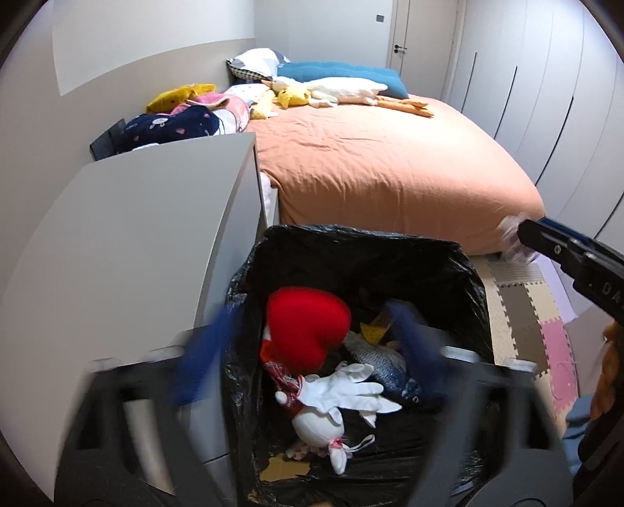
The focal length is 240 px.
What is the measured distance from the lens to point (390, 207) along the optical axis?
0.877 metres

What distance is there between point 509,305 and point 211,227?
1410mm

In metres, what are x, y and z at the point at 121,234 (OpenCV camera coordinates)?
(-0.242, -0.017, 0.232)

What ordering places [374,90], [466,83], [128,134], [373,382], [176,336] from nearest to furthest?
[176,336] < [373,382] < [128,134] < [374,90] < [466,83]

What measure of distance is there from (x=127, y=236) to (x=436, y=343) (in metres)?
0.320

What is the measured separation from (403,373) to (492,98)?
2.743 meters

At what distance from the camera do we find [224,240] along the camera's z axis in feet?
0.863

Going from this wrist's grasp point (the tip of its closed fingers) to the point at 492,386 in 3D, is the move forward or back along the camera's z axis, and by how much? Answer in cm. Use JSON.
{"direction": "back", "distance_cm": 7.9}

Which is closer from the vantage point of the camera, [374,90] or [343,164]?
[343,164]

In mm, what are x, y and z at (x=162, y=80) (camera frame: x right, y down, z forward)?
(-605, -669, 639)

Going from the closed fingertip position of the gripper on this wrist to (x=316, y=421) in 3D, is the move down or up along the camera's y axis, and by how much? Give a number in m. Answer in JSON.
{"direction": "down", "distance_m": 0.218}

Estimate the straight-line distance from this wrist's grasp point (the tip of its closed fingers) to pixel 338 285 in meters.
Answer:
0.291

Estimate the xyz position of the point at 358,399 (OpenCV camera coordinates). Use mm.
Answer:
(72, 245, 331)

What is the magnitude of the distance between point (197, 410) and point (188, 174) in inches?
12.07

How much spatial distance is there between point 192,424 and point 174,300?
109 millimetres

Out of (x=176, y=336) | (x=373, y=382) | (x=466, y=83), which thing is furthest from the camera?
(x=466, y=83)

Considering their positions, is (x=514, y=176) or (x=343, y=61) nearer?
(x=514, y=176)

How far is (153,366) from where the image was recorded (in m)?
0.063

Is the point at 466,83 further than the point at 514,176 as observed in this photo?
Yes

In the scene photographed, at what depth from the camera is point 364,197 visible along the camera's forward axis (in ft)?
2.800

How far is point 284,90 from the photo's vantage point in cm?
124.8

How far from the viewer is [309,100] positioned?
1289mm

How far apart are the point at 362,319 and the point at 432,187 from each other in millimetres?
664

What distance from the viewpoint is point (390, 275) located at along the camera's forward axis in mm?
391

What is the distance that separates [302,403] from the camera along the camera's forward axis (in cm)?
31.0

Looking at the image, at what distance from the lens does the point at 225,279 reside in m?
0.264

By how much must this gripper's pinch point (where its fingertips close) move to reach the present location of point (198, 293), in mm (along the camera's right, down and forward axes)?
(-102, 5, 62)
